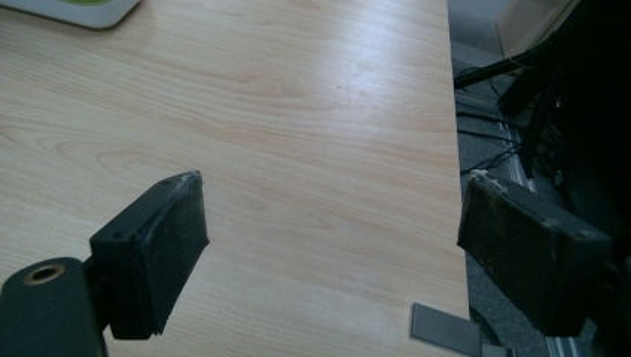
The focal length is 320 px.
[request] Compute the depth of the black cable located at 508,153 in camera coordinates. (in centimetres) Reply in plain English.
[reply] That's 130 centimetres.
